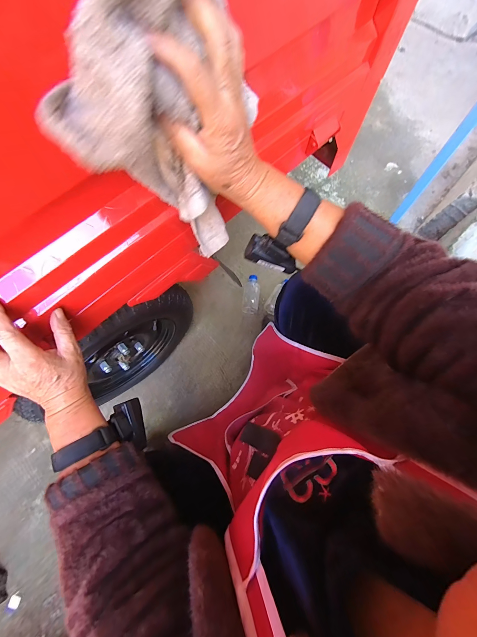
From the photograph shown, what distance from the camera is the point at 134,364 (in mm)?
803

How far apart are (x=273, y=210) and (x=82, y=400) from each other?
33.3 centimetres

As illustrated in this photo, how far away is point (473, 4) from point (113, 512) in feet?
8.89

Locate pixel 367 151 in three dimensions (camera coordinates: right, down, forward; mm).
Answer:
(613, -794, 1224)

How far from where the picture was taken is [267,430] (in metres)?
0.36

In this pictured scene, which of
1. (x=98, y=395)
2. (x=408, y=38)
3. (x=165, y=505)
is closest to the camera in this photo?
(x=165, y=505)

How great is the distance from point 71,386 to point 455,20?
2.57 meters

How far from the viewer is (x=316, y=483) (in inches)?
8.86

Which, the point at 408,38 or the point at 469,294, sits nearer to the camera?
the point at 469,294

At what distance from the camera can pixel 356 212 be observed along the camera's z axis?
28.0 centimetres

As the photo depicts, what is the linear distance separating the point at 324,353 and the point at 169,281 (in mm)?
323

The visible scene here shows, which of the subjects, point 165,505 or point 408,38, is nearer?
point 165,505

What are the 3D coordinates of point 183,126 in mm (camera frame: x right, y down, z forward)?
(-48, -166, 222)

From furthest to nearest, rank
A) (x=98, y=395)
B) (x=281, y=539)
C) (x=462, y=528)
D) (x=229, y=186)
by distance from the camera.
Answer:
(x=98, y=395), (x=229, y=186), (x=281, y=539), (x=462, y=528)

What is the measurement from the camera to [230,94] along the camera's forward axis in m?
0.21

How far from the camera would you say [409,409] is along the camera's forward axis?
173 mm

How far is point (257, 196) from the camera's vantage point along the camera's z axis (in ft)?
0.92

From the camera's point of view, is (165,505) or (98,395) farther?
(98,395)

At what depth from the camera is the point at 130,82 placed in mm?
156

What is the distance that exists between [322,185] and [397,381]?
1143mm

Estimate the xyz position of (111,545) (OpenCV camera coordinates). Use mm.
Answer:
(-125, 224, 253)

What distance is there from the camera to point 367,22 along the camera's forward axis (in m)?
0.40

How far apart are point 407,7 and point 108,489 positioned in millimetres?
767
